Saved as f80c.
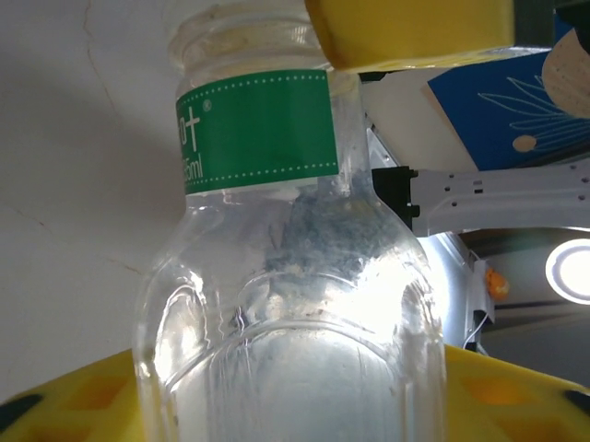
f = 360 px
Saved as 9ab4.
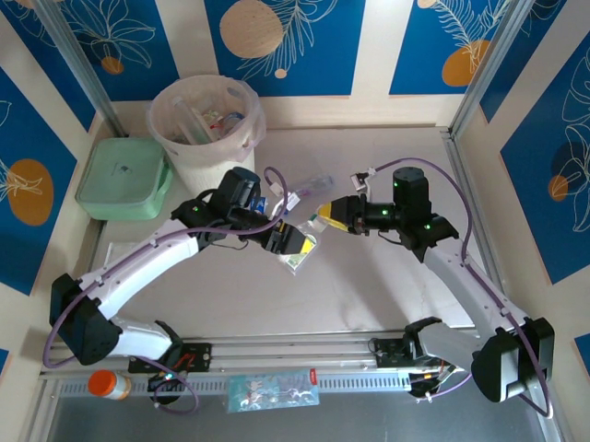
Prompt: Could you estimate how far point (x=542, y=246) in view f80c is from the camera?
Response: Roughly 869 millimeters.

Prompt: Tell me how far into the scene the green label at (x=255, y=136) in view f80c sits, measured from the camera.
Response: Roughly 72 millimeters.

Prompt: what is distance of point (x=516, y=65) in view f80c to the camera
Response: Roughly 532 millimeters.

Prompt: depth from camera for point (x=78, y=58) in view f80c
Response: Roughly 324 millimeters.

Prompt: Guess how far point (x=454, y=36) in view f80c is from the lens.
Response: Roughly 65 millimeters.

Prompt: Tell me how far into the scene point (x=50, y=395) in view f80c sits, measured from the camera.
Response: Roughly 64 millimeters.

